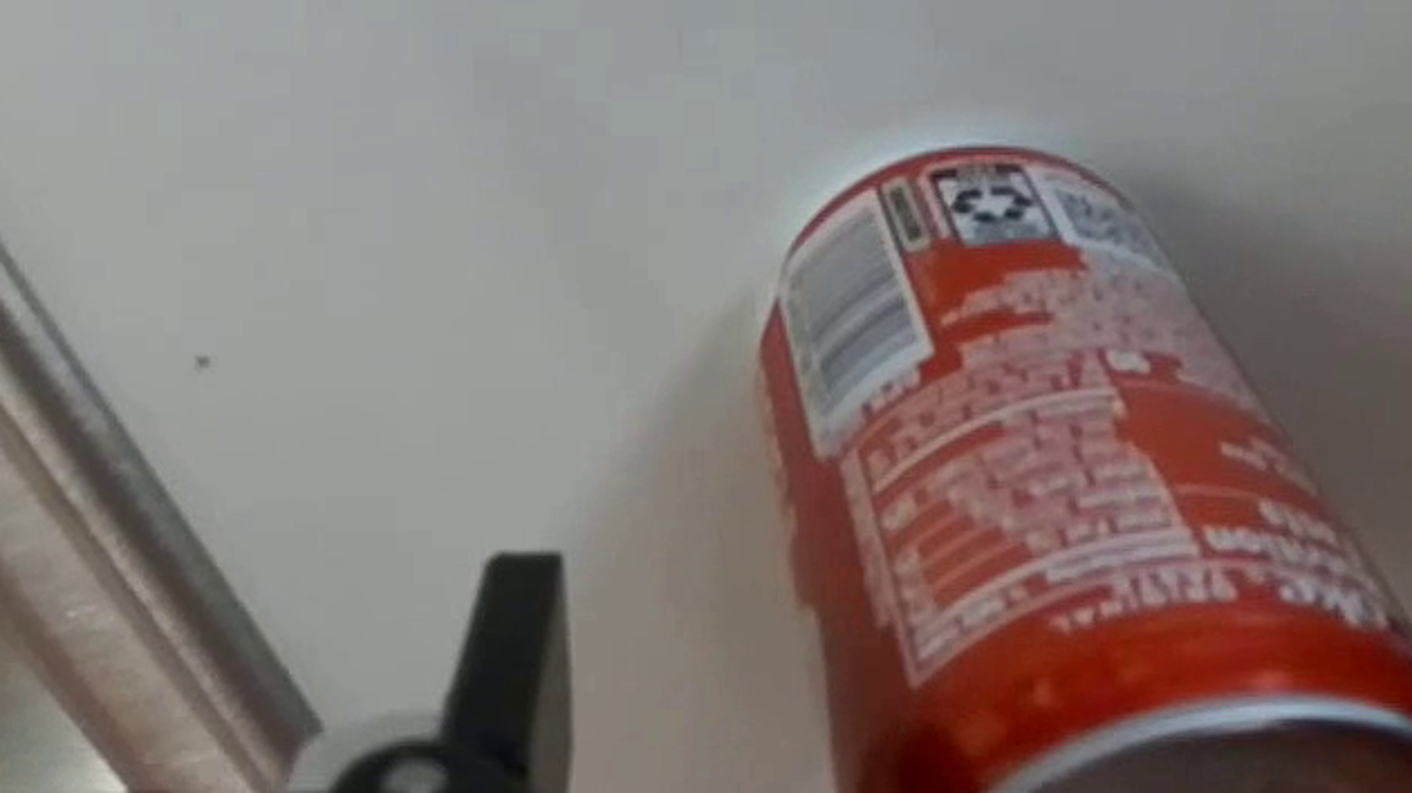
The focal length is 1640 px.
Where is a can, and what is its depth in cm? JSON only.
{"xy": [1157, 773], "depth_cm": 14.1}
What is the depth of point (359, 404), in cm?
23.5
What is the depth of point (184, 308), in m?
0.225
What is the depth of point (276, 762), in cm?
27.1
